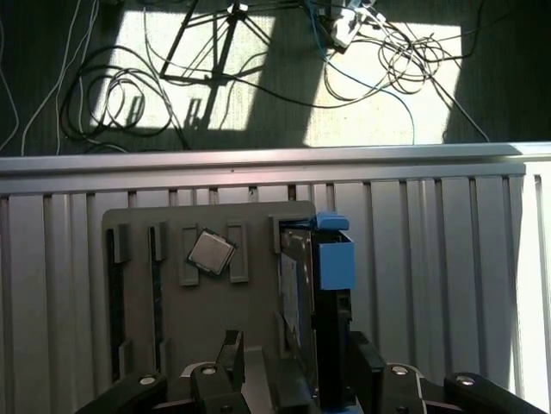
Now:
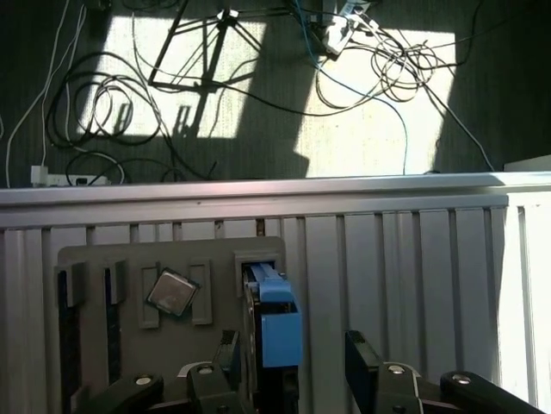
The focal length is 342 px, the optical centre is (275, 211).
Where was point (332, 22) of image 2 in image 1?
[341, 15]
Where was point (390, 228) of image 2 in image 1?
[414, 194]
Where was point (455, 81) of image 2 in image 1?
[461, 73]
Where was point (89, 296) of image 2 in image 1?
[133, 255]
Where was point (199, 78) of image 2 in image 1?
[209, 71]
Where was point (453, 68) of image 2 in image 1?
[459, 61]
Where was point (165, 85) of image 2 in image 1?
[176, 78]
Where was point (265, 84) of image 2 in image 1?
[275, 77]
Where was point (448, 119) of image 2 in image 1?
[455, 111]
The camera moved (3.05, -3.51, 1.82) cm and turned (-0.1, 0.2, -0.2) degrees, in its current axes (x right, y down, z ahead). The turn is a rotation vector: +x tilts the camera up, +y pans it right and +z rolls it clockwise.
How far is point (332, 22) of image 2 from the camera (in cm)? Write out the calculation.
Match in image 1: (341, 15)
Lens distortion: small
Corrected for the turn = (341, 15) rotated by (0.1, -0.2, 0.2) degrees = (341, 15)
Parallax in x = 341 − 332 = 9 px, too small to triangulate
Depth ≈ 116.9 cm
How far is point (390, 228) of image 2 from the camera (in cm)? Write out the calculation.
Match in image 1: (414, 194)
Lens distortion: small
Corrected for the turn = (414, 194) rotated by (0.1, -0.2, 0.2) degrees = (413, 194)
Parallax in y = 194 − 228 = -34 px
Pixels from centre = 194 − 211 = -17 px
Depth = (focal length × move down − pixels from centre × move ahead) ÷ parallax = (342 × (-3.51) − (-17) × 1.82) ÷ (-34) = (-1200.42 − (-30.94)) ÷ (-34) = -1169.48 ÷ (-34) = 34.4 cm
